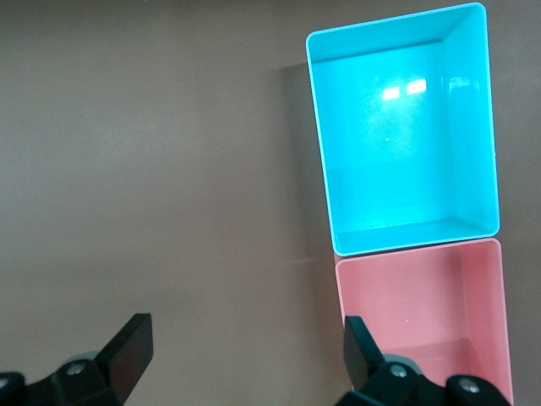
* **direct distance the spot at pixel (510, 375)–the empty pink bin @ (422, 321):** 0.14 m
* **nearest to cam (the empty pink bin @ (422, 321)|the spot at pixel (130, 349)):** the spot at pixel (130, 349)
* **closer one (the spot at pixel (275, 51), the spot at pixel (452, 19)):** the spot at pixel (452, 19)
